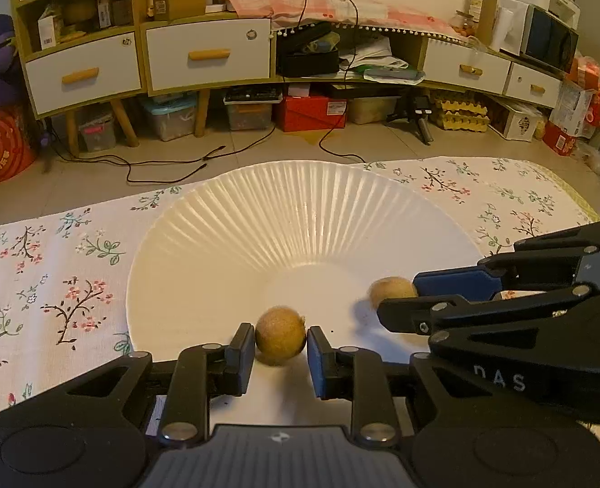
### Quick one: depth of the white ribbed plate at (299,217)? (in cm)
23.8 cm

### how far between point (222,111) and the floral cloth at (32,272)
(in cm)
98.3 cm

### i need the depth for the floral cloth at (32,272)
(in cm)
20.4 cm

### Seen from the camera, which is farther off, point (331,152) or point (385,122)?
point (385,122)

### Does point (174,188) or point (413,102) sit farther from the camera?
point (413,102)

### Please report the distance between the lens and point (222,111). (in cm)
106.5 cm

### 200 cm: is point (397,131) farther than that from the camera? True or false?
false

### Please report the distance between the lens and point (46,173). (in cm)
88.3 cm

